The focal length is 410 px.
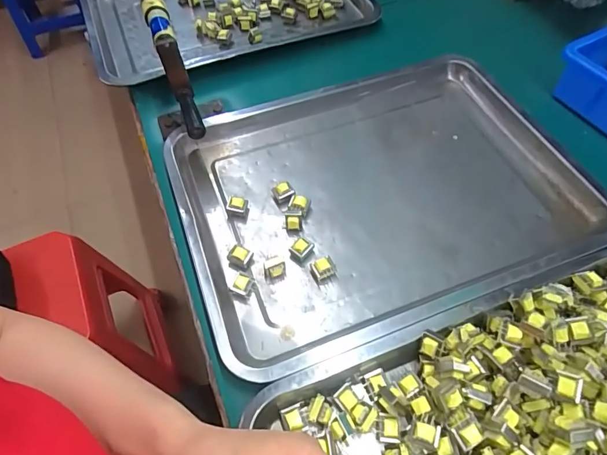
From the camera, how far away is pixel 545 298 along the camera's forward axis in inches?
13.18

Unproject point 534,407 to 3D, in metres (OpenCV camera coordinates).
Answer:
(0.166, 0.130, 0.297)

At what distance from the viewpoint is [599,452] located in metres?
0.265

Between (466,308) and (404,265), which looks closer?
(466,308)

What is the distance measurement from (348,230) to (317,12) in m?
0.356

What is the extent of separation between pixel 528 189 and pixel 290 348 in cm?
29.6

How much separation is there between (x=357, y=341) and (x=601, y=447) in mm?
169

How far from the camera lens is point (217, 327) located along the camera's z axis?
339mm

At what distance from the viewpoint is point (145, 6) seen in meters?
0.400

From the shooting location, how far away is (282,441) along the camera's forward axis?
0.235 metres

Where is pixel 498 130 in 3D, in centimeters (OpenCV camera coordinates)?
(22.2, -11.1, 47.0)

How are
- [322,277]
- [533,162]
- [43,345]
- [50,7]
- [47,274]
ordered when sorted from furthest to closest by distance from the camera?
1. [50,7]
2. [47,274]
3. [533,162]
4. [322,277]
5. [43,345]

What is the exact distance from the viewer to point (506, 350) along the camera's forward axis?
315mm

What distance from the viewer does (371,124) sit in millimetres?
484

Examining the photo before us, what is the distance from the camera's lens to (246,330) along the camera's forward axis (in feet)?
1.177

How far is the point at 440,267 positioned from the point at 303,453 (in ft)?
0.738

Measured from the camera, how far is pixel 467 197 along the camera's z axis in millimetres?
431

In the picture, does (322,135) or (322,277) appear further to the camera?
(322,135)

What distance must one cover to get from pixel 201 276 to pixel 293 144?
0.193 m

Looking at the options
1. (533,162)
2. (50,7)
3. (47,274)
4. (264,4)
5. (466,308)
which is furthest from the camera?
(50,7)

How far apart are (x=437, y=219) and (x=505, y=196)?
0.078 meters

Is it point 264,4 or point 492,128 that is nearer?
point 492,128

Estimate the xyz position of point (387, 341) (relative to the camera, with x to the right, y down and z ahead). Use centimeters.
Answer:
(6.8, 9.2, 33.0)
